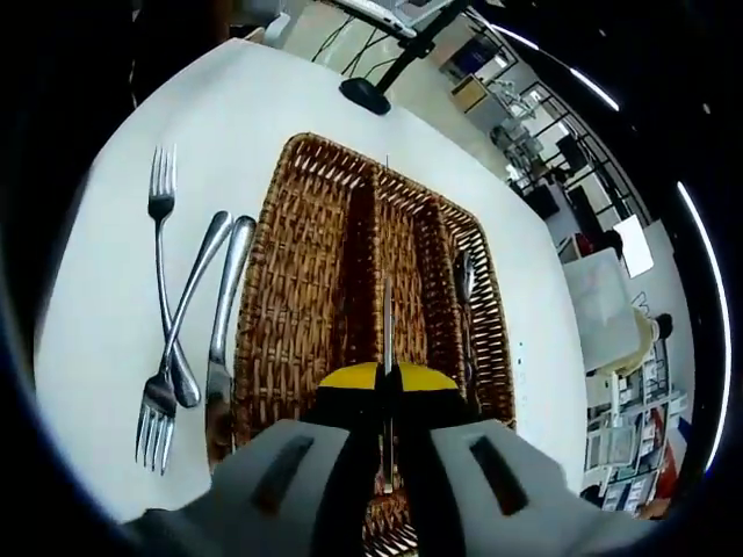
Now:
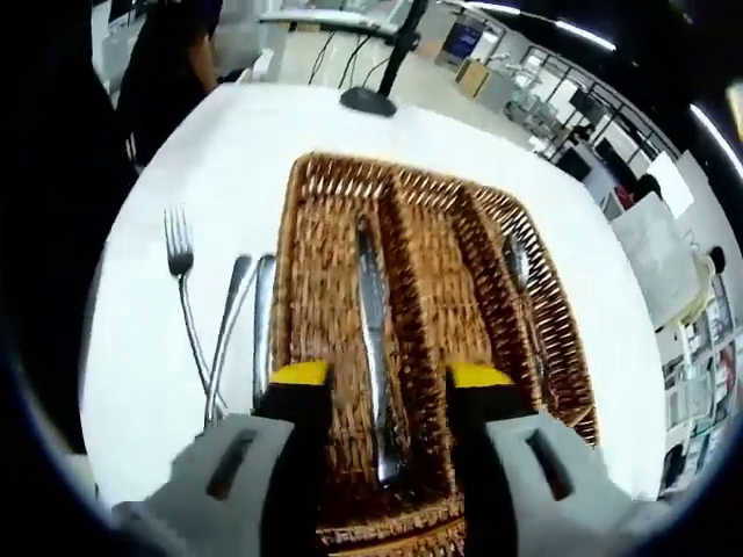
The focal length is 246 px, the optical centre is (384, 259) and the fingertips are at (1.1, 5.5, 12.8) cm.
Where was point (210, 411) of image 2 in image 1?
[167, 356]
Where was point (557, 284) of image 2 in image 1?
[497, 305]
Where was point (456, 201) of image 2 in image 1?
[422, 209]
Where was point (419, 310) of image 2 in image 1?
[373, 296]
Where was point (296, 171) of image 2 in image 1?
[290, 147]
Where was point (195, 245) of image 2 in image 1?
[176, 190]
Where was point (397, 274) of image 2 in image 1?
[357, 261]
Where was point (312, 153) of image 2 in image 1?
[307, 135]
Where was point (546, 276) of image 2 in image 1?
[488, 296]
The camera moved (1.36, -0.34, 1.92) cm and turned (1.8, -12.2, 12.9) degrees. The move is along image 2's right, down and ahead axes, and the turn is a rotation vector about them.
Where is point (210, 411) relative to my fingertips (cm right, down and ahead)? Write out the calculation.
In image 1: (167, 356)
Lens distortion: noticeable, but triangulation still works here
With the camera's turn undone = (167, 356) rotated by (-1.8, 12.2, -12.9) degrees = (267, 387)
Disparity in x = 267 - 210 = 57 px
Pixels from centre = 267 - 384 = -117 px
Depth = (focal length * move right - pixels from centre * move ahead) / disparity = (246 * 1.36 - (-117) * 1.92) / 57 = (334.56 - (-224.64)) / 57 = 559.2 / 57 = 9.8 cm
Right of the camera: about -10.5 cm
Down from the camera: about 9.2 cm
Offset = (right, down, depth) - fingertips = (-10.5, 9.2, 9.8) - (1.1, 5.5, 12.8) = (-11.6, 3.7, -3.0) cm
Is that point where the fingertips would close? no
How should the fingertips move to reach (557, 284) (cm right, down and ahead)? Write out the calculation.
In image 1: (497, 305)
Lens distortion: too large to triangulate
Depth by eye: about 20.5 cm
Right of the camera: about 17.7 cm
Down from the camera: about 2.6 cm
Offset = (right, down, depth) - fingertips = (17.7, 2.6, 20.5) - (1.1, 5.5, 12.8) = (16.6, -2.9, 7.7) cm
Is that point where the fingertips would close? no
